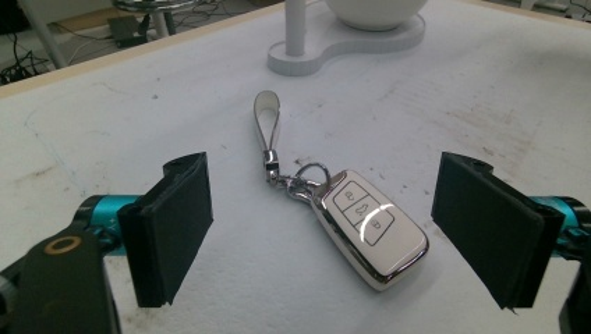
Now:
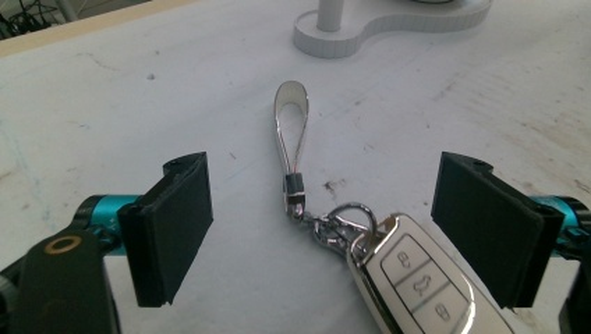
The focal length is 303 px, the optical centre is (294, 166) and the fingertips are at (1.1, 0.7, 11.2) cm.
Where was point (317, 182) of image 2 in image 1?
[289, 159]
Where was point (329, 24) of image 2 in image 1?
[295, 50]
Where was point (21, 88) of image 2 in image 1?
[51, 111]
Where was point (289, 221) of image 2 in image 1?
[268, 186]
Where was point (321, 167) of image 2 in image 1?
[292, 150]
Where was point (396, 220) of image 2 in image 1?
[344, 173]
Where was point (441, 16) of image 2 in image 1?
[384, 40]
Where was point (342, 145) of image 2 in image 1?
[307, 134]
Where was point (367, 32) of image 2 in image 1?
[326, 55]
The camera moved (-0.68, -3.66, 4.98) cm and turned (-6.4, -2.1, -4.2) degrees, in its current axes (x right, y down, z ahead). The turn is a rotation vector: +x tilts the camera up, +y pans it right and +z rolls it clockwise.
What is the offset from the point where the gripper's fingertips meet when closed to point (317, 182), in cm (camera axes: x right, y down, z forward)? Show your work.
Same point in image 1: (289, 159)
Lens distortion: small
Corrected for the turn = (289, 159) rotated by (6.4, 2.1, 4.2) degrees = (302, 125)
Disparity in y = 125 − 182 = -57 px
Pixels from centre = 125 − 166 = -41 px
Depth = (focal length × move down − pixels from centre × move ahead) / disparity = (303 × (-3.66) − (-41) × 4.98) / (-57) = (-1108.98 − (-204.18)) / (-57) = -904.8 / (-57) = 15.9 cm
Right of the camera = (x − centre x) × depth / focal length = (317 − 294) × 15.9 / 303 = 1.2 cm
Down from the camera = (y − centre y) × depth / focal length = (182 − 166) × 15.9 / 303 = 0.8 cm
From the fingertips = (right, down, depth) − fingertips = (1.2, 0.8, 15.9) − (1.1, 0.7, 11.2) = (0.1, 0.1, 4.7) cm
Between the fingers? no
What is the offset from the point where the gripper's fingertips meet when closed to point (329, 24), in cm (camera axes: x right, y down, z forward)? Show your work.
Same point in image 1: (295, 50)
Lens distortion: small
Corrected for the turn = (295, 50) rotated by (6.4, 2.1, 4.2) degrees = (317, 10)
Disparity in y = 10 − 24 = -14 px
Pixels from centre = 10 − 166 = -156 px
Depth = (focal length × move down − pixels from centre × move ahead) / disparity = (303 × (-3.66) − (-156) × 4.98) / (-14) = (-1108.98 − (-776.88)) / (-14) = -332.1 / (-14) = 23.7 cm
Right of the camera = (x − centre x) × depth / focal length = (329 − 294) × 23.7 / 303 = 2.7 cm
Down from the camera = (y − centre y) × depth / focal length = (24 − 166) × 23.7 / 303 = -11.1 cm
From the fingertips = (right, down, depth) − fingertips = (2.7, -11.1, 23.7) − (1.1, 0.7, 11.2) = (1.6, -11.8, 12.5) cm
Between the fingers? no
